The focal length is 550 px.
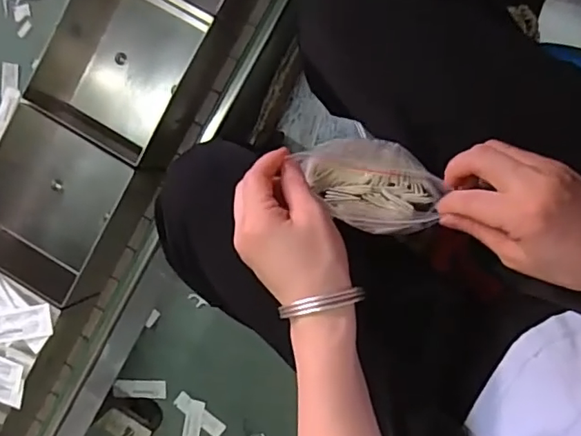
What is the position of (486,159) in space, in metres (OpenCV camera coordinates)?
(0.129, -0.039, 0.365)

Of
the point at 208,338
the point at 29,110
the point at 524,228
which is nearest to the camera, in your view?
the point at 524,228

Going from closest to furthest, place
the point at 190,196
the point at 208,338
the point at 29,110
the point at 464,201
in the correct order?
1. the point at 464,201
2. the point at 190,196
3. the point at 29,110
4. the point at 208,338

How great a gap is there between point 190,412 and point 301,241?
669 mm

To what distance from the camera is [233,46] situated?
22.39 inches

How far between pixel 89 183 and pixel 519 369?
0.462 metres

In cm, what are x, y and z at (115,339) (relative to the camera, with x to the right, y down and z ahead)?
(-23.9, 16.6, 75.5)

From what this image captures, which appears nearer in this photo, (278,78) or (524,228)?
(524,228)

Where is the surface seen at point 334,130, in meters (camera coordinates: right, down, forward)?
(0.061, -0.121, 0.763)

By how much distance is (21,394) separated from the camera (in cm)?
54.6

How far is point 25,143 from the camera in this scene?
0.552m

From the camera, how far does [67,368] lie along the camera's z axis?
0.626m

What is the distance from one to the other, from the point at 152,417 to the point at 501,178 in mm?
776

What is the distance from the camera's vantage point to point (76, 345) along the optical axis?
0.623 meters

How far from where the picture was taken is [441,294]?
464 millimetres

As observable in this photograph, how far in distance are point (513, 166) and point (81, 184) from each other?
45.0cm

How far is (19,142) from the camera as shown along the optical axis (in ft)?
1.794

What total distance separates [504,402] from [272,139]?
48.1 centimetres

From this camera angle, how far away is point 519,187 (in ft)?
1.123

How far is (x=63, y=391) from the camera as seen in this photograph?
2.067 feet

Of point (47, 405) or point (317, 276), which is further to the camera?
point (47, 405)

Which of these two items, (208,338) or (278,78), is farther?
(208,338)

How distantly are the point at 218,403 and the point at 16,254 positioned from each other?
18.06 inches
